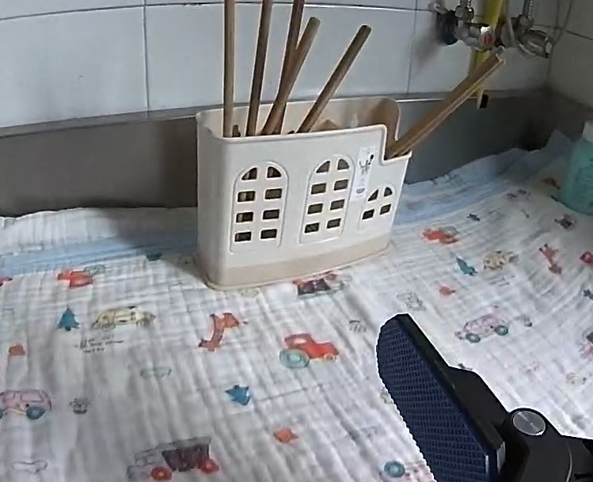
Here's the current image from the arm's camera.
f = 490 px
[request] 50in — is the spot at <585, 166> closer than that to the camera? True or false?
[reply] true
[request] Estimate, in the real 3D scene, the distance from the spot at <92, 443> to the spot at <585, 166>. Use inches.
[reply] I get 25.8in.
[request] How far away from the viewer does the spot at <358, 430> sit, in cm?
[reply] Approximately 31.1cm.
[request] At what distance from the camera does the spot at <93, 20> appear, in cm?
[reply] Its depth is about 39.0cm.
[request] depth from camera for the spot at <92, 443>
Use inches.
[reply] Around 10.7in.
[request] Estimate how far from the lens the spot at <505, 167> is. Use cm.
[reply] It's 69.6cm away.
